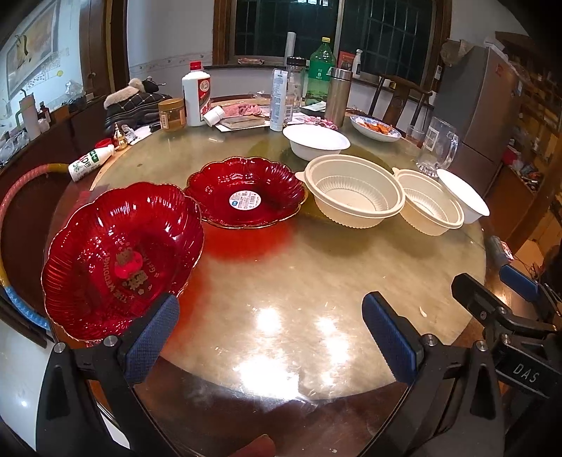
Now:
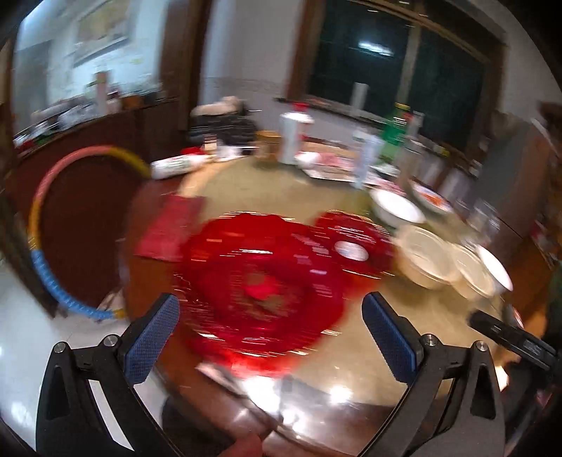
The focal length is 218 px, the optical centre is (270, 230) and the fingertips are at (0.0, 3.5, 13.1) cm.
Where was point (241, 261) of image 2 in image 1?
[109, 243]
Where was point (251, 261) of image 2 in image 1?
[116, 241]
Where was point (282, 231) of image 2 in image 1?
[144, 198]
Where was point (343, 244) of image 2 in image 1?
[236, 195]
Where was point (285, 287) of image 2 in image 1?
[148, 257]
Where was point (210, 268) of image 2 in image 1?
[84, 261]
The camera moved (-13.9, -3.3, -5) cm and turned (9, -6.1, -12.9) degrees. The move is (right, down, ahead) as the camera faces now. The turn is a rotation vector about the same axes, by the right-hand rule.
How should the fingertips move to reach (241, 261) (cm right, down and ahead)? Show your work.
Same point in image 1: (109, 243)
Lens distortion: too large to triangulate
Depth ≈ 28.3 cm
Right of the camera = (x - centre x) * depth / focal length = (241 - 270) * 28.3 / 218 = -3.8 cm
Down from the camera = (y - centre y) * depth / focal length = (261 - 230) * 28.3 / 218 = 4.0 cm
From the fingertips = (right, down, depth) - fingertips = (-3.8, 4.0, 28.3) - (0.0, 3.5, 13.1) = (-3.8, 0.5, 15.2) cm
Between the fingers? no
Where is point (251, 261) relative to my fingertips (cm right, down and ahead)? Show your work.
Same point in image 1: (116, 241)
Lens distortion: too large to triangulate
Depth ≈ 28.8 cm
Right of the camera = (x - centre x) * depth / focal length = (251 - 270) * 28.8 / 218 = -2.5 cm
Down from the camera = (y - centre y) * depth / focal length = (261 - 230) * 28.8 / 218 = 4.1 cm
From the fingertips = (right, down, depth) - fingertips = (-2.5, 4.1, 28.8) - (0.0, 3.5, 13.1) = (-2.5, 0.6, 15.7) cm
Between the fingers? no
